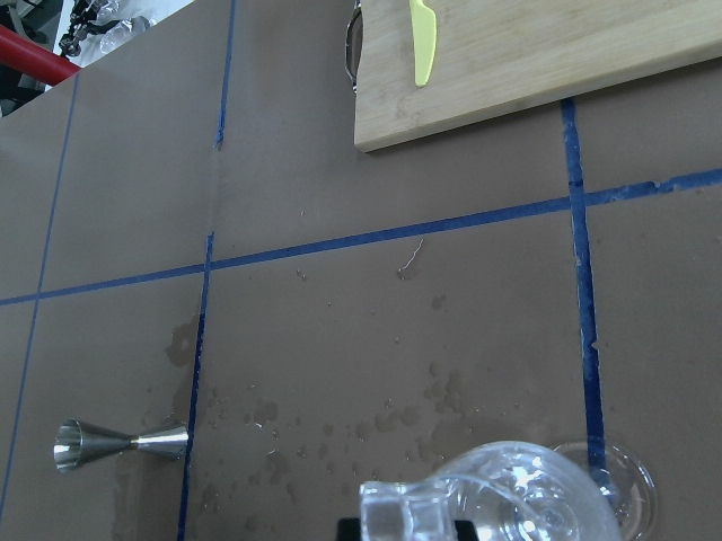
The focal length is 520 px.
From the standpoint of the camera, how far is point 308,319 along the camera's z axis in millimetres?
494

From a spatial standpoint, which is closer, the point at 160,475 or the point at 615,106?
the point at 615,106

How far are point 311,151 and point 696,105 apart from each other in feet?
1.10

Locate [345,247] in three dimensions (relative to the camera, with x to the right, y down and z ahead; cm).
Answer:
(-1.5, -2.0, 48.7)

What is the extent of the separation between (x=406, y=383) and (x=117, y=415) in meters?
0.40

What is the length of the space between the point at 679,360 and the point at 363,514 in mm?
268

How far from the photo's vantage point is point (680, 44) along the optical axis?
0.34 meters

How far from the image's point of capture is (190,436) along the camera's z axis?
552mm

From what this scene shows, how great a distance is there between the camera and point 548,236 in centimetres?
38.2

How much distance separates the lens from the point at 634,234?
1.144 feet

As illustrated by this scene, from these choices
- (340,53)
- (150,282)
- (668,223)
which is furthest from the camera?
(150,282)

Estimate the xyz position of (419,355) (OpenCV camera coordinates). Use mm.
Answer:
(46, 70, 420)

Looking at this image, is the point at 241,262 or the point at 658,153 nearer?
the point at 658,153

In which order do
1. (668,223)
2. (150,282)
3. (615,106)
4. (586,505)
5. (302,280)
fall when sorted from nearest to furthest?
1. (586,505)
2. (668,223)
3. (615,106)
4. (302,280)
5. (150,282)

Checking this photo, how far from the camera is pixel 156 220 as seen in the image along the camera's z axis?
0.68 m

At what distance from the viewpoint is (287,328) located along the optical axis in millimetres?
507

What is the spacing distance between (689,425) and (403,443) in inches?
7.76

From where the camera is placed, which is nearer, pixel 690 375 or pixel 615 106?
pixel 690 375

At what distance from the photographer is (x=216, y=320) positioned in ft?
1.86

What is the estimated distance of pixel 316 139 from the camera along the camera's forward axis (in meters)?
0.54

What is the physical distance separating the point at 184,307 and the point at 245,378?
0.14m

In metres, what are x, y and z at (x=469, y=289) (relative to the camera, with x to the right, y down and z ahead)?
(0.084, 0.016, 0.408)

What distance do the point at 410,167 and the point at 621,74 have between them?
0.18m
